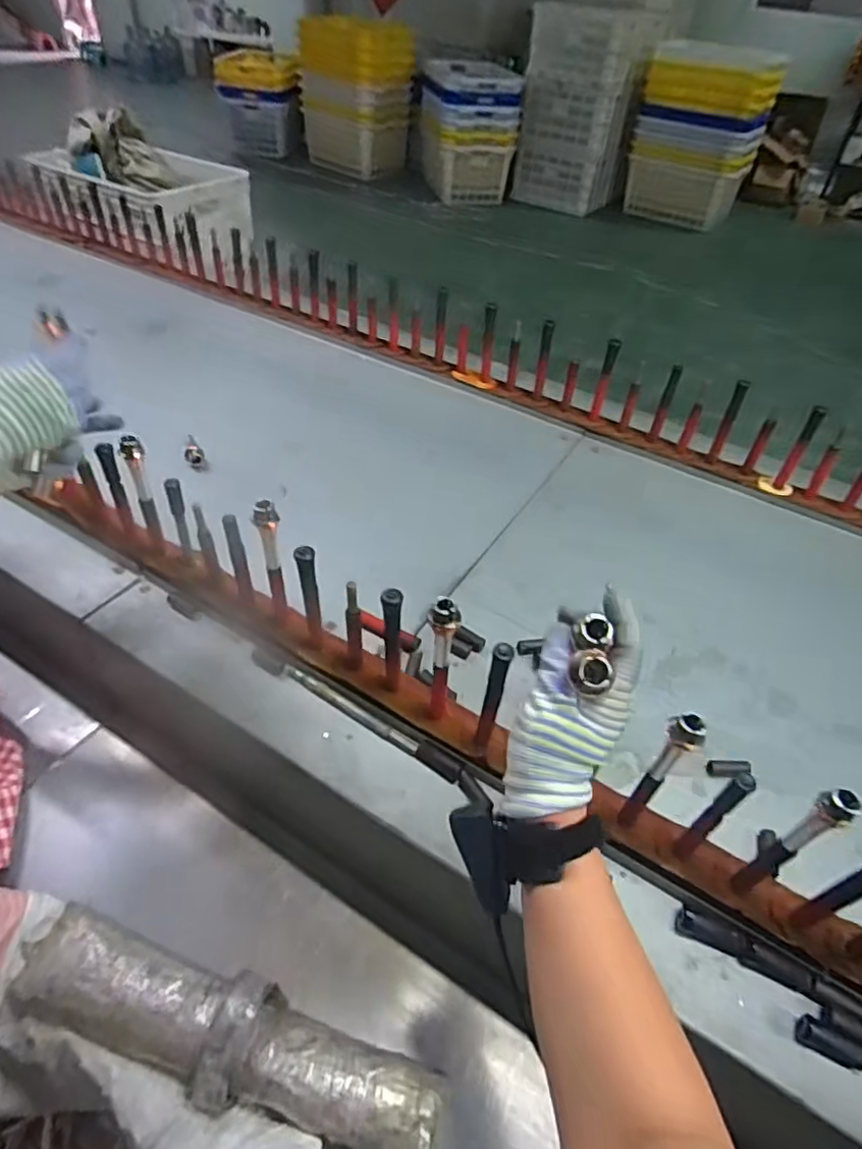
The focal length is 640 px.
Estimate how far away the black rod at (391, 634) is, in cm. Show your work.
Opposite edges: (391, 588), (391, 691)
Actual span ≈ 10.2 cm
Span in pixels = 691 − 588 = 103 px
Depth = focal length × actual span / span in pixels = 640 × 10.2 / 103 = 63.4 cm
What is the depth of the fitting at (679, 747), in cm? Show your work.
Opposite edges: (693, 713), (664, 778)
Actual span ≈ 5.5 cm
Span in pixels = √((693 − 664)² + (778 − 713)²) = 71 px
Depth = focal length × actual span / span in pixels = 640 × 5.5 / 71 = 49.6 cm
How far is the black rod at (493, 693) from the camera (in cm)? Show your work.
Opposite edges: (506, 642), (478, 756)
Actual span ≈ 10.9 cm
Span in pixels = √((506 − 478)² + (756 − 642)²) = 117 px
Depth = focal length × actual span / span in pixels = 640 × 10.9 / 117 = 59.6 cm
